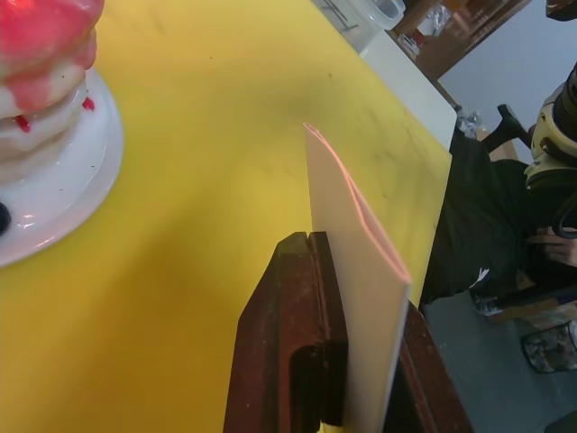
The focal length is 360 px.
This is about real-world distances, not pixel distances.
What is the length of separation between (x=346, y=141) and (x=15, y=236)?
0.23 metres

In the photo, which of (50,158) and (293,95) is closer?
(50,158)

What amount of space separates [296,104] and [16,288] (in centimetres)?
21.4

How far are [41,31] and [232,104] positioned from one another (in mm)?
144

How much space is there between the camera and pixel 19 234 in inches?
4.30

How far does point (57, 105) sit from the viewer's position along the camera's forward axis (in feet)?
0.36

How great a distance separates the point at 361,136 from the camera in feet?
1.01

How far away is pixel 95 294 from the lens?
0.407 feet

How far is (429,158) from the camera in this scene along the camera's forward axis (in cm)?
36.9

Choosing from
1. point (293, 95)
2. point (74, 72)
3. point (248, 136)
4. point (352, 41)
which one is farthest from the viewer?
point (352, 41)

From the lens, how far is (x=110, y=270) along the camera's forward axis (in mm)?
132

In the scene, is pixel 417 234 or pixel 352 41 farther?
pixel 352 41

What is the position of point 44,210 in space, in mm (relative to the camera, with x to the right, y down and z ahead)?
(-80, -1, 117)

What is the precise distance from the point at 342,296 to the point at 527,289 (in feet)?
3.52

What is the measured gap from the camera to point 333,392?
0.06 metres

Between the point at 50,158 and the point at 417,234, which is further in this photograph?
the point at 417,234

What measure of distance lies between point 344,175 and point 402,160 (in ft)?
0.92

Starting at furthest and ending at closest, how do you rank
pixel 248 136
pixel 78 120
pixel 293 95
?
pixel 293 95 > pixel 248 136 > pixel 78 120

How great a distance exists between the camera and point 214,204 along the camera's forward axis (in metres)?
0.18

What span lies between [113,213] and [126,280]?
30 millimetres

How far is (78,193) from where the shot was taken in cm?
12.8

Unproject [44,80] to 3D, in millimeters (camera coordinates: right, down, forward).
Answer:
(-66, -36, 96)

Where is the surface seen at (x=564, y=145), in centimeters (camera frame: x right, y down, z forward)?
(20.5, -4.9, 26.1)
